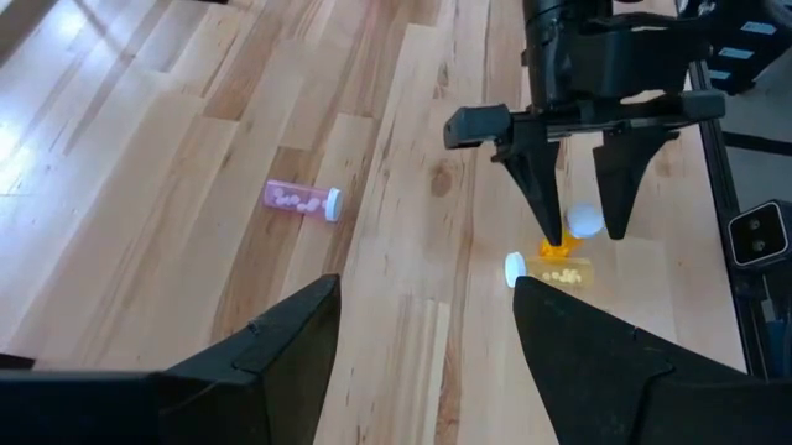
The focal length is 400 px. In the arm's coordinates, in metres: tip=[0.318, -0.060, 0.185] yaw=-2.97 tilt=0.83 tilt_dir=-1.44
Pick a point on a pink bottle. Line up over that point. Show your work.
Pink bottle: at (306, 199)
Spot straight below the gripper: (401, 383)
Gap right in the image ≈ -0.082 m
Gap up in the image ≈ 0.145 m
Image right, in the arm's axes = (cos(yaw), sin(yaw)) = (cos(-2.97), sin(-2.97)) = (-0.985, -0.171)
Image up, in the arm's axes = (-sin(yaw), cos(yaw)) = (0.171, -0.985)
Move = gap right × image right + gap up × image up = -0.082 × (-0.985, -0.171) + 0.145 × (0.171, -0.985) = (0.106, -0.129) m
Target = tip + move = (0.318, -0.060) + (0.106, -0.129) = (0.424, -0.189) m
Distance to move = √(0.106² + (-0.129)²) = 0.167 m
Lined up already (within 0.02 m)? 0.167 ≥ 0.02, so no
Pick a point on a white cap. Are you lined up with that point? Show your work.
White cap: at (584, 215)
Spot straight below the gripper: (401, 383)
Gap right in the image ≈ 0.127 m
Gap up in the image ≈ 0.105 m
Image right, in the arm's axes = (cos(yaw), sin(yaw)) = (cos(-2.97), sin(-2.97)) = (-0.985, -0.171)
Image up, in the arm's axes = (-sin(yaw), cos(yaw)) = (0.171, -0.985)
Move = gap right × image right + gap up × image up = 0.127 × (-0.985, -0.171) + 0.105 × (0.171, -0.985) = (-0.107, -0.125) m
Target = tip + move = (0.318, -0.060) + (-0.107, -0.125) = (0.211, -0.185) m
Distance to move = √((-0.107)² + (-0.125)²) = 0.165 m
Lined up (within 0.02 m)? 0.165 ≥ 0.02, so no
